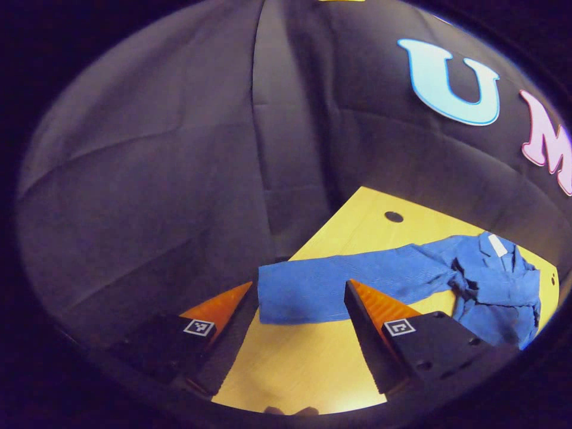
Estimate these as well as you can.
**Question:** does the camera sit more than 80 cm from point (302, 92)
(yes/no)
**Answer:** No.

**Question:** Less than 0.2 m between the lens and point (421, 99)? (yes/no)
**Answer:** No.

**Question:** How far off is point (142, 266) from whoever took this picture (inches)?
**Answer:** The distance from the camera to point (142, 266) is 16.2 in.

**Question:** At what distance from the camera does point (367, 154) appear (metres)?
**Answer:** In camera coordinates, point (367, 154) has a depth of 0.494 m.

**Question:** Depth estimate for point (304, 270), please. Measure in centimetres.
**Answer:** Point (304, 270) lies at roughly 29.4 cm from the camera.

